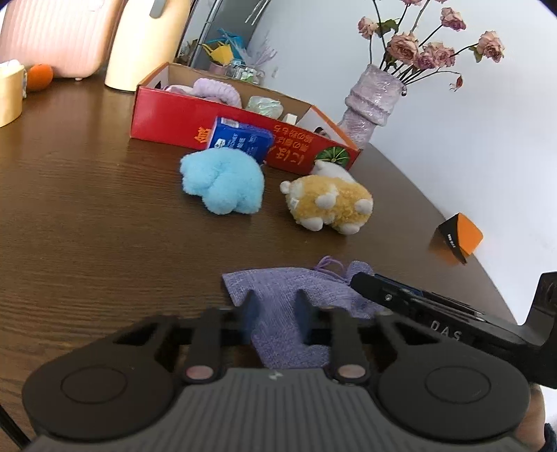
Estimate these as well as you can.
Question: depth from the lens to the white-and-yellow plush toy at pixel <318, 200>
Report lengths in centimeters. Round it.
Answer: 25

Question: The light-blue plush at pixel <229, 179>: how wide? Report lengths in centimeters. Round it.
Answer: 8

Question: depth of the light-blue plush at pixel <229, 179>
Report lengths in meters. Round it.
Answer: 0.23

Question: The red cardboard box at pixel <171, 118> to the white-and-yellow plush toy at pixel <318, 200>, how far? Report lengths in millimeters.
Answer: 193

